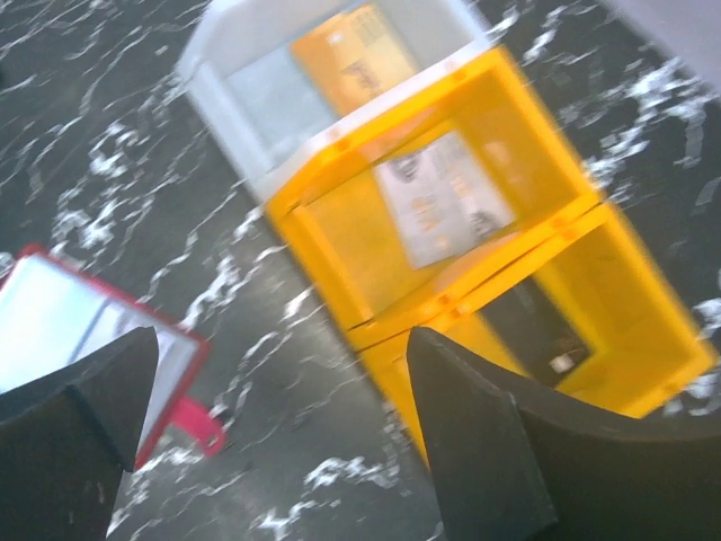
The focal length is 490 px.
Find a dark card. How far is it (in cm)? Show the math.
Position in the image: (536, 333)
Opposite edges: (511, 353), (560, 313)
Span in the image = sqrt((560 - 511)**2 + (353 - 313)**2) = 63 px
True span ~ 5.0 cm
Distance = focal length * true span / span in the image = 490 * 5.0 / 63 = 38.9 cm
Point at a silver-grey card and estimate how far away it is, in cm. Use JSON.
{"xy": [441, 191], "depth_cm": 37.8}
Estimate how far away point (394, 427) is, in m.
0.362
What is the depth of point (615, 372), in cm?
33.8
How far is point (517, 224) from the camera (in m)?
0.372
